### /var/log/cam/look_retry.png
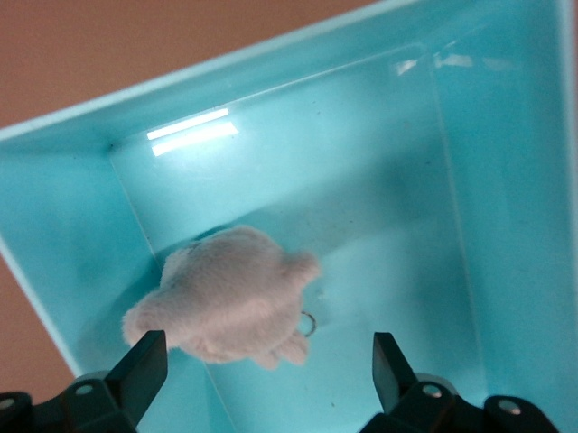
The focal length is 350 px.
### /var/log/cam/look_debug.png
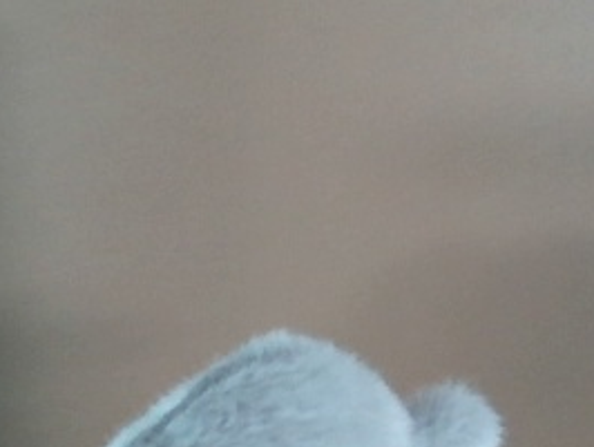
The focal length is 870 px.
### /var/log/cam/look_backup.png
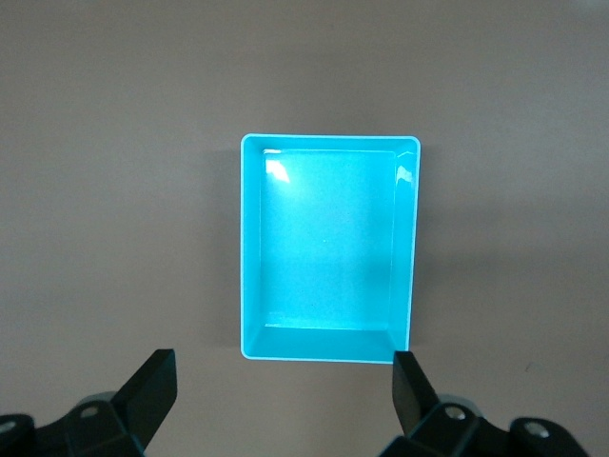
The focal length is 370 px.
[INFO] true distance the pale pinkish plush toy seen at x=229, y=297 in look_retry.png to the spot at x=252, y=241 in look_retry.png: 3.7 cm
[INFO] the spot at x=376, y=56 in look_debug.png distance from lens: 38.2 cm
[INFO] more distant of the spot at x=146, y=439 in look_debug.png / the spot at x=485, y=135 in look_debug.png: the spot at x=485, y=135 in look_debug.png
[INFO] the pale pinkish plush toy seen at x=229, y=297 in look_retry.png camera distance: 18.2 cm
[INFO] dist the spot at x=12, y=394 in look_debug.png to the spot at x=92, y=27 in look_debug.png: 16.5 cm
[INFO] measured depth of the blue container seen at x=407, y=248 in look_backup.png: 54.0 cm
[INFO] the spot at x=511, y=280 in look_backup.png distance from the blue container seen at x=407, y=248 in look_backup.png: 21.6 cm
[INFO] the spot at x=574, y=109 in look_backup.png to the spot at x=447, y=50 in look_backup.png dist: 22.2 cm
